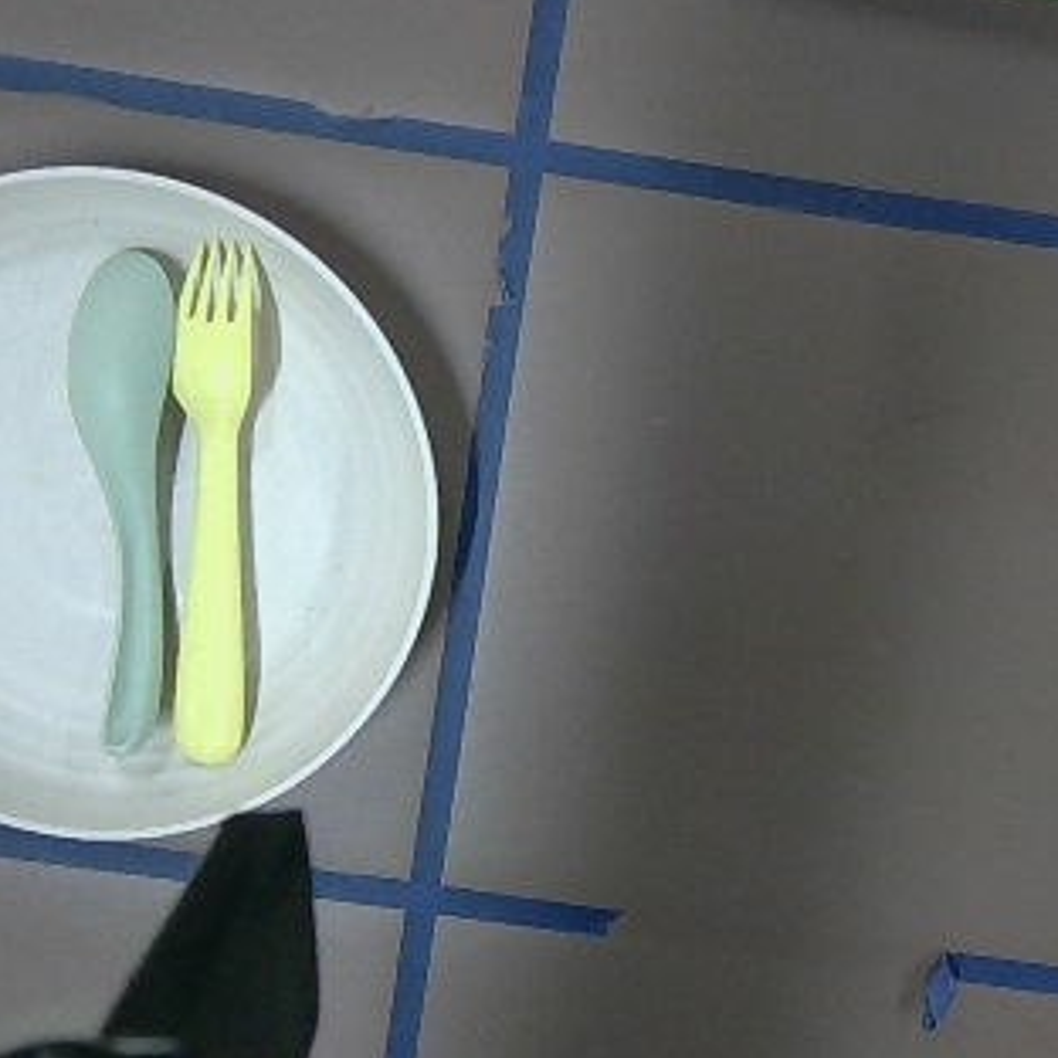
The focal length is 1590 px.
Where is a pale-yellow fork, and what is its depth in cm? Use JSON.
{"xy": [211, 506], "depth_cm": 47.1}
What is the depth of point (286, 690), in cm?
49.4
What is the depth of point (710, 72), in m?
0.471
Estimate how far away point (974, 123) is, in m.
0.474
